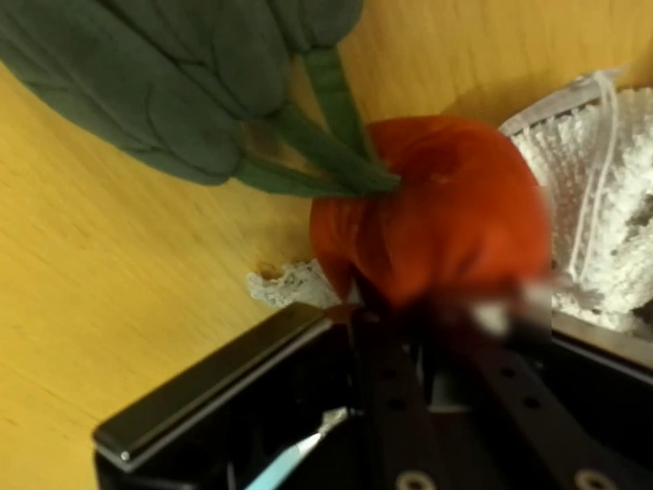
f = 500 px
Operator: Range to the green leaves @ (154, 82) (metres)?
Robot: 0.129 m.
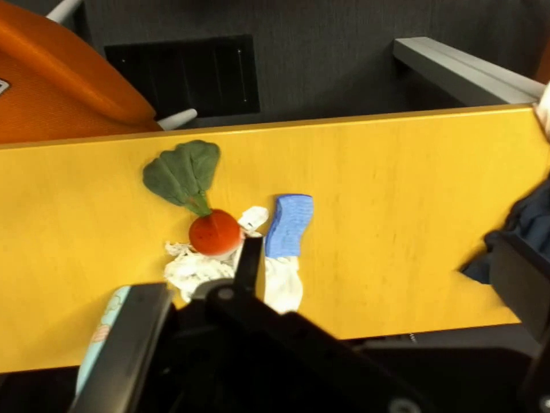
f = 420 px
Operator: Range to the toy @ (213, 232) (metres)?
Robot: 0.632 m.
